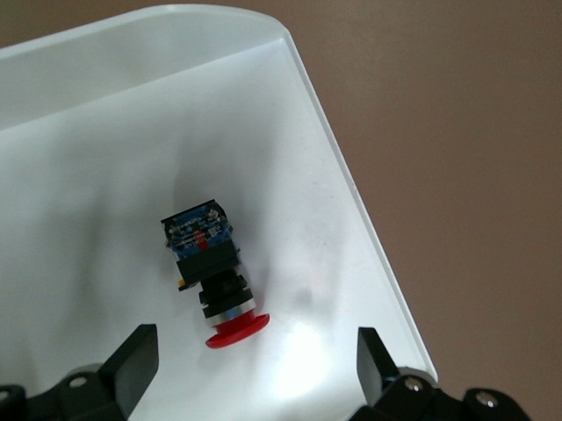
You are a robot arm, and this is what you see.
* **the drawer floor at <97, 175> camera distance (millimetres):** 218
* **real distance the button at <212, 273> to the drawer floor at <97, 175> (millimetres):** 103
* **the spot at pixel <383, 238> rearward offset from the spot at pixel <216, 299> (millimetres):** 180
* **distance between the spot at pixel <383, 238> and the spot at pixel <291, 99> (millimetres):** 198
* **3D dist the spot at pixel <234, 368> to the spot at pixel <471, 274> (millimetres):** 287
